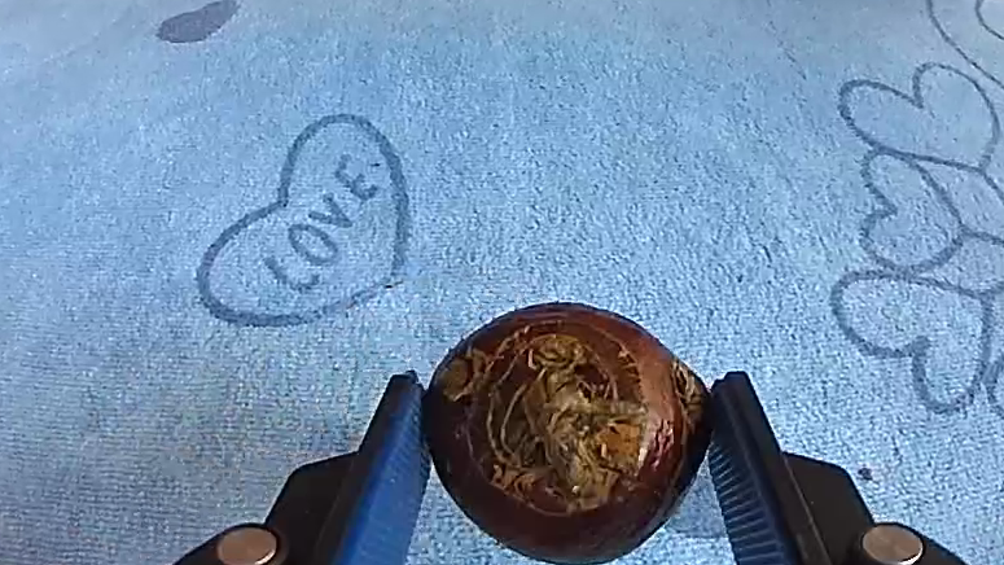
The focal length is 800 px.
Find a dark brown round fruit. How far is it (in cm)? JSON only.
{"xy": [565, 425], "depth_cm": 10.7}
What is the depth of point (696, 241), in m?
0.230
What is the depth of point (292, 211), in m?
0.224
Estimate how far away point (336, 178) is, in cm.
23.5
